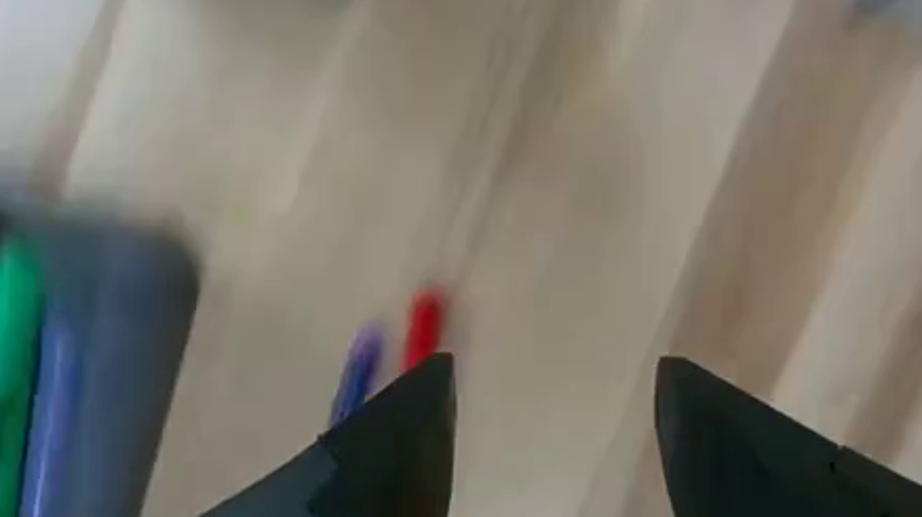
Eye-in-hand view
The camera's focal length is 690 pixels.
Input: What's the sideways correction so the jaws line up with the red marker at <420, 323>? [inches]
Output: 1.5 in left
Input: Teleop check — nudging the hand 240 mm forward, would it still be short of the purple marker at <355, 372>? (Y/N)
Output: N
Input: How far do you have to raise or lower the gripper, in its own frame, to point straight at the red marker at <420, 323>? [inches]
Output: 1.5 in down
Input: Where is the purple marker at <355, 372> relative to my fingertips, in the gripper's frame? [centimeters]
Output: 6.3 cm left / 5.8 cm down / 11.6 cm forward
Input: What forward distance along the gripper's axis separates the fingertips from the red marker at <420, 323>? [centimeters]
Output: 11.6 cm
